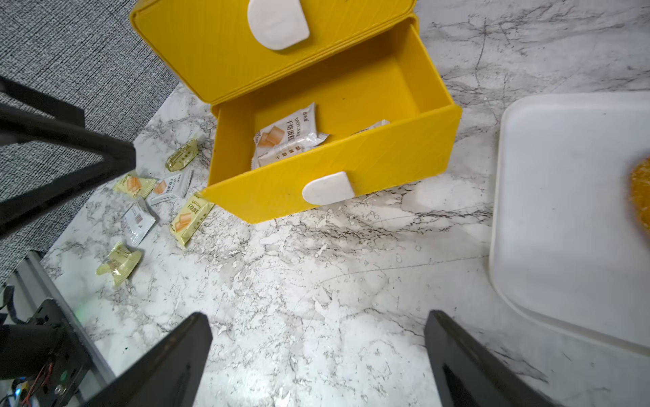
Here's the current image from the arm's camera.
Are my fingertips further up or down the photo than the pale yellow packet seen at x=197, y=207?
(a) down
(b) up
(a) down
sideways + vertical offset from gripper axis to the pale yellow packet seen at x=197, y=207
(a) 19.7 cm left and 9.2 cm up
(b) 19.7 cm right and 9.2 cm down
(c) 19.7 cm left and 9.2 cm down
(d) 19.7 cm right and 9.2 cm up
(c) 19.7 cm left and 9.2 cm down
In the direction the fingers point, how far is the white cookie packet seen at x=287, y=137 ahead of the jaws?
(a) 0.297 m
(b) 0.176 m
(b) 0.176 m
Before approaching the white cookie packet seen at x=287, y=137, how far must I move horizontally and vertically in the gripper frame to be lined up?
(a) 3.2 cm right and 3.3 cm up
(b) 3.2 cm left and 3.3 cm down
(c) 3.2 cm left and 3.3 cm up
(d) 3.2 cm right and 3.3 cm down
(c) 3.2 cm left and 3.3 cm up
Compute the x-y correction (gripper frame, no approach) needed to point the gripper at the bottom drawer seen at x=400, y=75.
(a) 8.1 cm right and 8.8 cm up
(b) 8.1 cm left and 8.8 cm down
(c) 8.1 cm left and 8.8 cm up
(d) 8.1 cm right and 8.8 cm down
(a) 8.1 cm right and 8.8 cm up
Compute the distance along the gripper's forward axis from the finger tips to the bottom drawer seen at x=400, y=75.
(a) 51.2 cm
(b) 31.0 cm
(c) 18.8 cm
(c) 18.8 cm
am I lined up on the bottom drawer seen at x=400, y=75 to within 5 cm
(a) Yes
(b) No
(b) No
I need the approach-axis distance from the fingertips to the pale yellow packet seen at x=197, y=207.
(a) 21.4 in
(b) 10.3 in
(b) 10.3 in
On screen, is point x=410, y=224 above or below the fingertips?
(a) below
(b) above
(b) above
